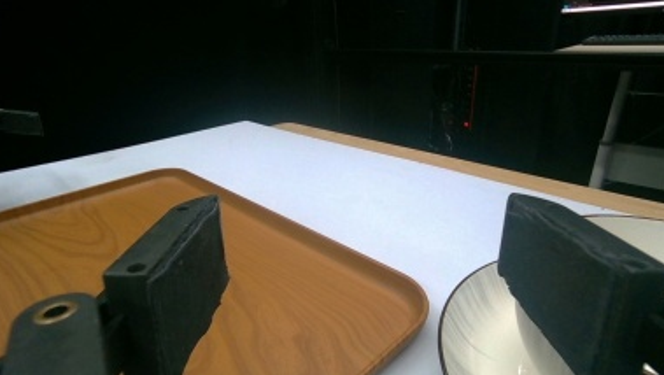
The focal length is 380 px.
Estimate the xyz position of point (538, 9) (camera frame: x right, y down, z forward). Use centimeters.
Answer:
(78.1, -67.2, 144.8)

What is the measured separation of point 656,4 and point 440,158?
128.4 cm

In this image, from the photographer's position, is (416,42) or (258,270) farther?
(416,42)

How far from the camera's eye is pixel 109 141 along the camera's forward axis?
0.990 meters

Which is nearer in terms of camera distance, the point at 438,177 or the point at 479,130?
the point at 438,177

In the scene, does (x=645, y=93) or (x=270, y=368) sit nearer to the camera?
(x=270, y=368)

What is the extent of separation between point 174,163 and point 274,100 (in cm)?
91.5

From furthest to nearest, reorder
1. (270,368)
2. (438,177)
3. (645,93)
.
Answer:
(645,93), (438,177), (270,368)

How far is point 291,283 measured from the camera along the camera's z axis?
264mm

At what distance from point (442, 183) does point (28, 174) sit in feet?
1.741

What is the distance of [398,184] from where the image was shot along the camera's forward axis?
427 mm

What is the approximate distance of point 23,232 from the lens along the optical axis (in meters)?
0.343

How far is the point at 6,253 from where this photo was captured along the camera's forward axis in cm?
31.1

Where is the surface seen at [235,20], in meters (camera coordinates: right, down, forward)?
(-0.305, -0.529, 1.203)

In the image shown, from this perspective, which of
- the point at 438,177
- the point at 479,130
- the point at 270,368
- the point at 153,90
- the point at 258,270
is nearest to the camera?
the point at 270,368

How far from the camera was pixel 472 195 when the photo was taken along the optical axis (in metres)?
0.394

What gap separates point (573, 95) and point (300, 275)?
67.58 inches

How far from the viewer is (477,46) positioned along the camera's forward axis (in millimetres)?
1783

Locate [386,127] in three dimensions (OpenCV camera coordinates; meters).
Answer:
(0.235, -0.262, 1.663)

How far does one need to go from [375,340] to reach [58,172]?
500mm

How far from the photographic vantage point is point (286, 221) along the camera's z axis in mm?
326

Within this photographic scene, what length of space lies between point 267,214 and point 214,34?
0.990 metres

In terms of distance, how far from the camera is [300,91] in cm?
148.5
